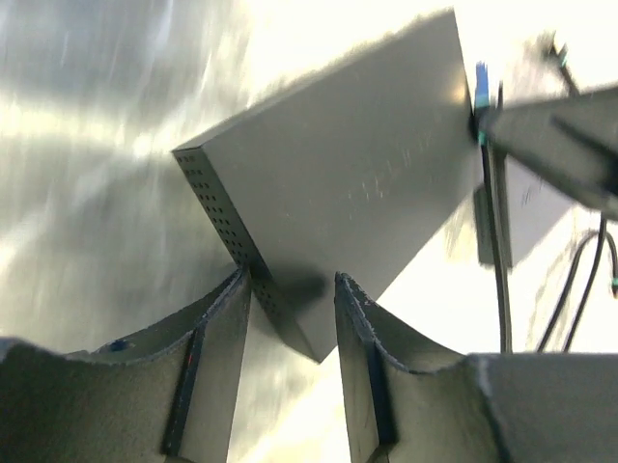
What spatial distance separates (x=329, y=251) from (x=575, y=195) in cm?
14.3

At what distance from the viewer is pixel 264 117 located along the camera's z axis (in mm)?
127

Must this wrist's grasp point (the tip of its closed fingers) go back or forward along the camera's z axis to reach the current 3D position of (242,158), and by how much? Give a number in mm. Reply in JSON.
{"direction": "back", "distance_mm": 26}

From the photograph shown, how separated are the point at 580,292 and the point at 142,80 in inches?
23.00

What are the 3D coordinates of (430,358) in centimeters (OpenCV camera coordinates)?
(2.2, 2.3, 6.9)

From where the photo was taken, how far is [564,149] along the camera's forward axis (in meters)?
0.189

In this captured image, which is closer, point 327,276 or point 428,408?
point 428,408

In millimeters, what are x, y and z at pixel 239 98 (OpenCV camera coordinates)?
(-26, -53, 146)

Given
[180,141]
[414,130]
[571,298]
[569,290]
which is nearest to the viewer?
[180,141]

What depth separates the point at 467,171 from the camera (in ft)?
0.718

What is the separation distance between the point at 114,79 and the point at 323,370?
158 mm

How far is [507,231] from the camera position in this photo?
0.876 feet

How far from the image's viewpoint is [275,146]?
131 millimetres

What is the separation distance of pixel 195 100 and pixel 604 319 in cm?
75.2

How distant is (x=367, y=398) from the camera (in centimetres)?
7.1

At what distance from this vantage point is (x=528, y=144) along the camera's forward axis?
195 mm

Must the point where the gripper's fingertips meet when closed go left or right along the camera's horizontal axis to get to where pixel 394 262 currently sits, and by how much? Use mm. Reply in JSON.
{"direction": "right", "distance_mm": 48}

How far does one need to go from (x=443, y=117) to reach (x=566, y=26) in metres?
0.276

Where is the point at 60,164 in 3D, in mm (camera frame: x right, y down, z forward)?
(-73, -21, 111)

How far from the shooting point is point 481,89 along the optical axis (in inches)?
8.21

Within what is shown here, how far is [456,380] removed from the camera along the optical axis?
3.8 cm

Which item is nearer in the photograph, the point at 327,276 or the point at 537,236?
the point at 327,276

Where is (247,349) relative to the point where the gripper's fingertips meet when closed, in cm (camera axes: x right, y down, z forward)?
(-2.0, 3.2, 1.3)

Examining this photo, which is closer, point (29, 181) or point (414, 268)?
point (29, 181)

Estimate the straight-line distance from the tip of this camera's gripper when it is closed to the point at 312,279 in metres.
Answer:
0.008

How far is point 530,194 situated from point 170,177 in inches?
10.35

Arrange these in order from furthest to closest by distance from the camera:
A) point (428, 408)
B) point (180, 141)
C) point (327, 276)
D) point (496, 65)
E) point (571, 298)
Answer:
point (571, 298) → point (496, 65) → point (327, 276) → point (180, 141) → point (428, 408)
